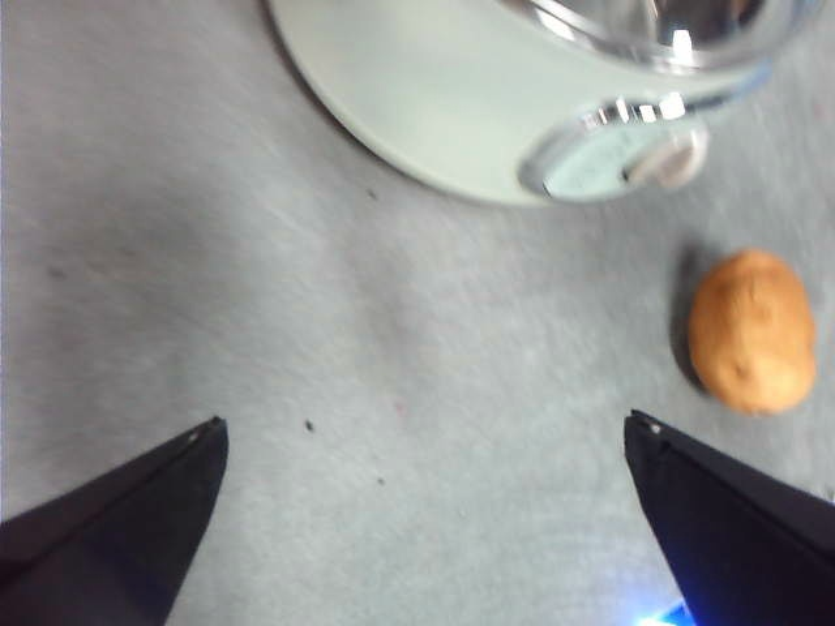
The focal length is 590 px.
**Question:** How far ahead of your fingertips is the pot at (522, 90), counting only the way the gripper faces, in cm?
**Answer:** approximately 12.5 cm

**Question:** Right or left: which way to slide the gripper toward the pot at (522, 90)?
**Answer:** right

